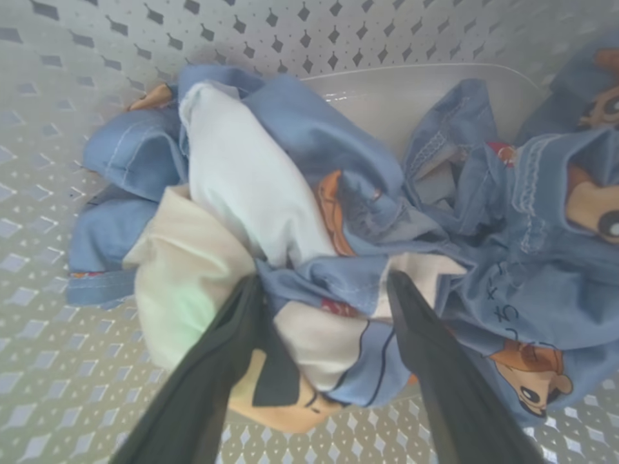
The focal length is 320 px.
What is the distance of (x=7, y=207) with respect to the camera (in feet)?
0.37

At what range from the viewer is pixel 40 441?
0.395 ft

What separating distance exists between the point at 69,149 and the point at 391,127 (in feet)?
0.46

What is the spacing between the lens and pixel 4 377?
0.12 m

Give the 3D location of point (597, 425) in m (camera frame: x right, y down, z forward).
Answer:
(0.130, 0.088, 0.131)

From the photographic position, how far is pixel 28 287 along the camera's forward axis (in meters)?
0.13

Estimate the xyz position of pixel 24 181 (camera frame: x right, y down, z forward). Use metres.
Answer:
(-0.099, -0.018, 0.114)

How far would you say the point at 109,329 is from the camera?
0.16 metres

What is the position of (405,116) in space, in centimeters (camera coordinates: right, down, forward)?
(4.9, -5.9, 15.7)

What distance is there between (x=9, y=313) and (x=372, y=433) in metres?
0.18

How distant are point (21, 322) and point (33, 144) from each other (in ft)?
0.22

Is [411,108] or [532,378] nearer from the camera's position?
[532,378]

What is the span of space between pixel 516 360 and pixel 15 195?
199mm

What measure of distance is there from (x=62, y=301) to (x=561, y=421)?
0.23 m

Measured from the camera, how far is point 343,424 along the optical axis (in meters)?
0.18

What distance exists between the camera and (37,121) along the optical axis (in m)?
0.10

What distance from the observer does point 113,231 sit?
139 mm

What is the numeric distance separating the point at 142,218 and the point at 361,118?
110 millimetres

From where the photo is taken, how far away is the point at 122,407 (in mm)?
154
